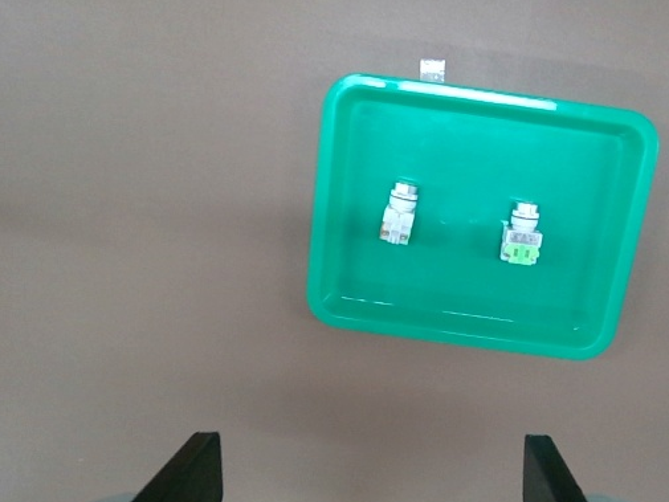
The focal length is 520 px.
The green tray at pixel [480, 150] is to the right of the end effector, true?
Yes
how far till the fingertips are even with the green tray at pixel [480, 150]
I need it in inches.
About 15.1in
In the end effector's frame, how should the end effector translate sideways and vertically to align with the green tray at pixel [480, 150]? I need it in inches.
3.4in to the right and 5.3in up
